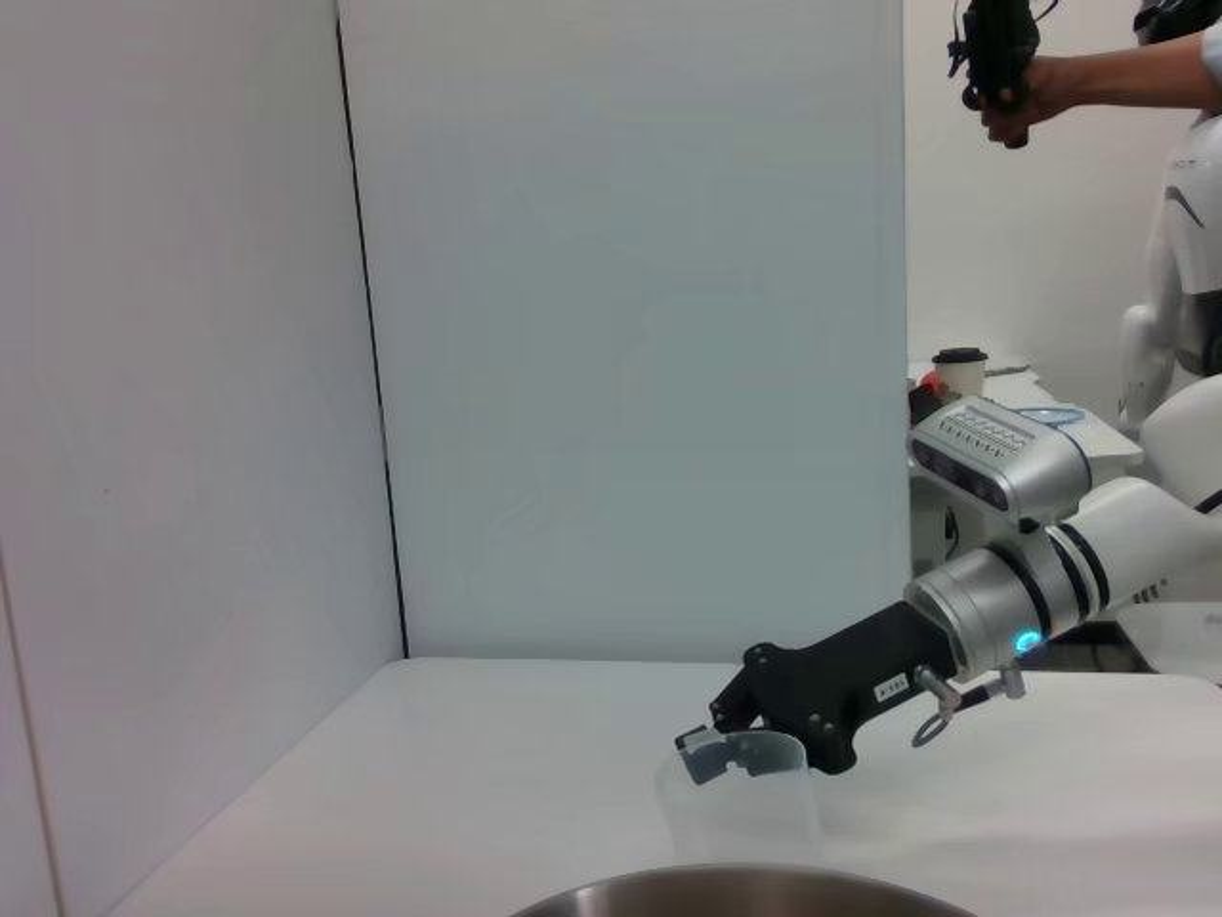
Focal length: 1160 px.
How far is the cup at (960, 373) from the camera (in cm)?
193.3
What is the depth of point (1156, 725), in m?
0.701
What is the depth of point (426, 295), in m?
0.867
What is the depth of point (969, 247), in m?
2.471
